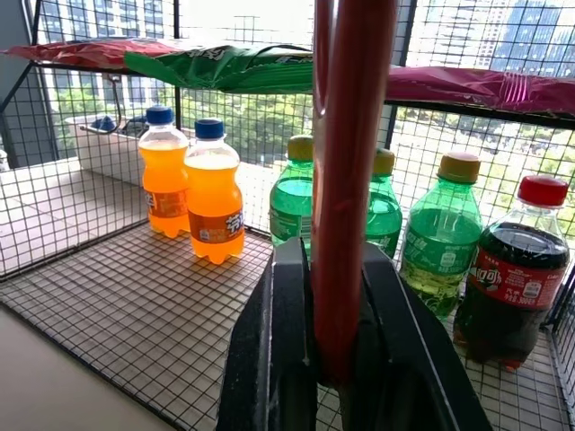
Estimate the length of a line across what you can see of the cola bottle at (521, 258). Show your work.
Real size ~ 15.3 cm
Edge pixels: (490, 359), (547, 177)
Apparent size = sqrt((547 - 490)**2 + (359 - 177)**2) = 191 px
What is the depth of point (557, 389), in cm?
27.9
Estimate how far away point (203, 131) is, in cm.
35.8
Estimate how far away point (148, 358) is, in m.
0.28
